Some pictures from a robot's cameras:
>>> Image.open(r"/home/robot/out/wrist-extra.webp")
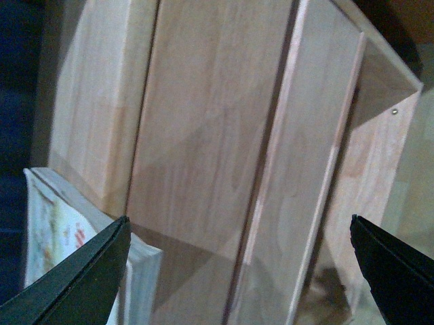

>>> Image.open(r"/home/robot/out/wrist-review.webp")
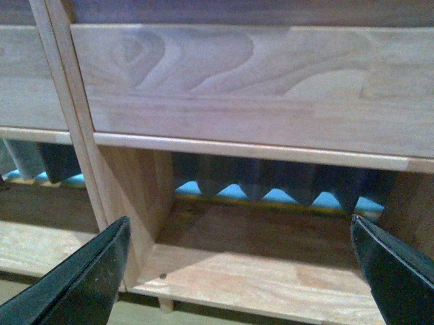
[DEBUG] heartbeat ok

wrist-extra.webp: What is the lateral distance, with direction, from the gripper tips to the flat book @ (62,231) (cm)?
left by 11.7 centimeters

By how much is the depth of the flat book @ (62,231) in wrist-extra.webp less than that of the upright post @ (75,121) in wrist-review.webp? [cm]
18.0 centimeters

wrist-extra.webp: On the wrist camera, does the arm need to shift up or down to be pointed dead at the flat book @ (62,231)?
down

